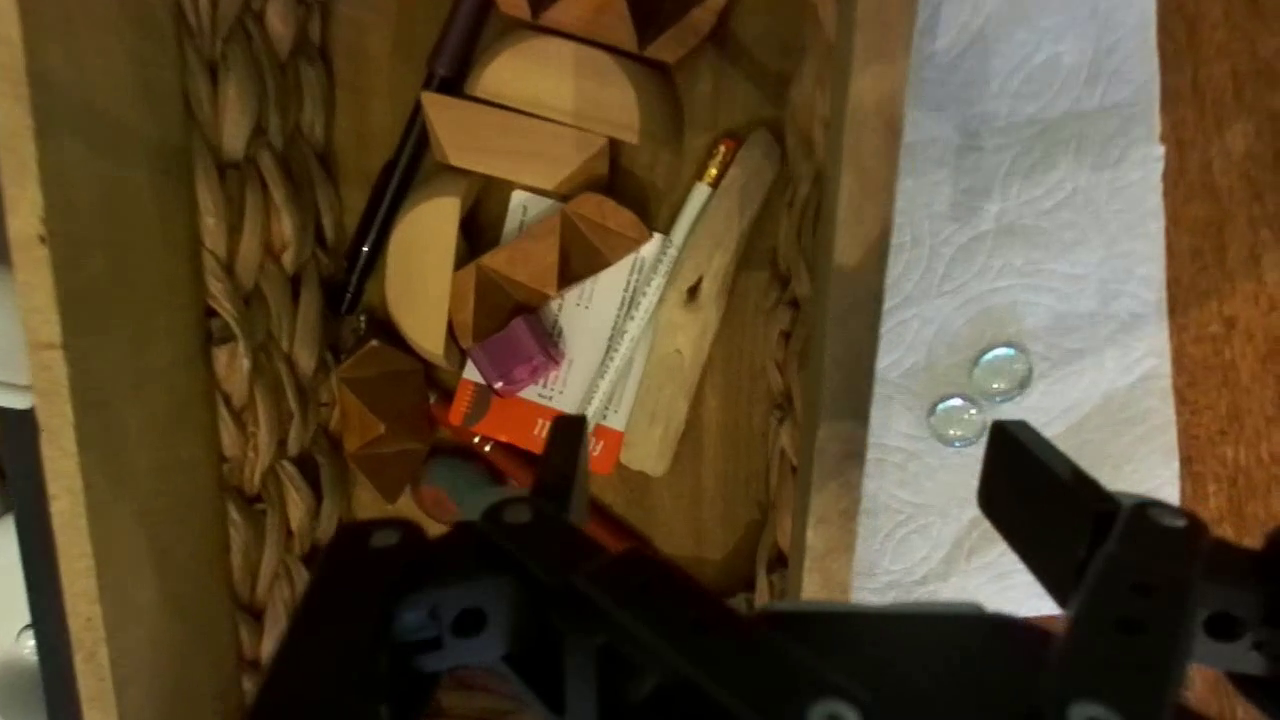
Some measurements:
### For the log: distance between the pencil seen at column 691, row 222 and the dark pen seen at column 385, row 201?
Approx. 10.6 centimeters

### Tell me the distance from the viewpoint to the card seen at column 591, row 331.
Approx. 26.0 centimeters

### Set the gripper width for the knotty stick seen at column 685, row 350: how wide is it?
Approx. 2.2 centimeters

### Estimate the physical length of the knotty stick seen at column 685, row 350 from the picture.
Approx. 12.4 centimeters

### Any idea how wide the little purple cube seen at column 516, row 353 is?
Approx. 2.9 centimeters

